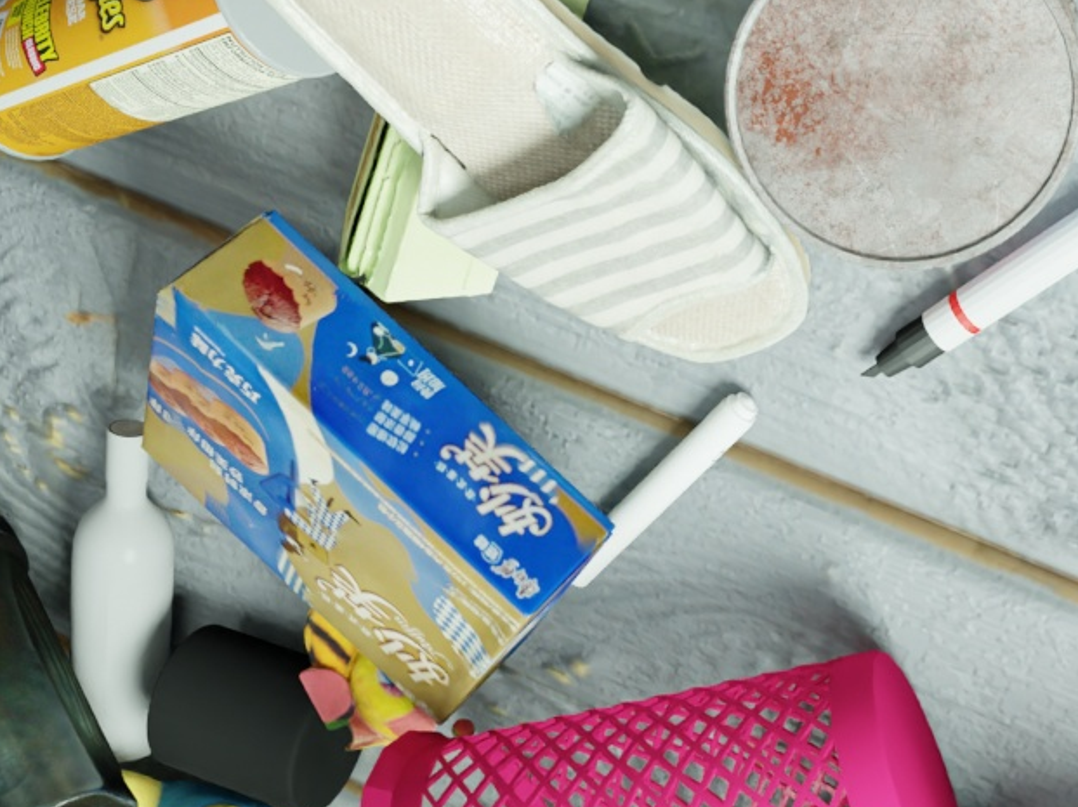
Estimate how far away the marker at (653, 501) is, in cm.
72.9
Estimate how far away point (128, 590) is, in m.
0.832
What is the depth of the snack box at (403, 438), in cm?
72.3
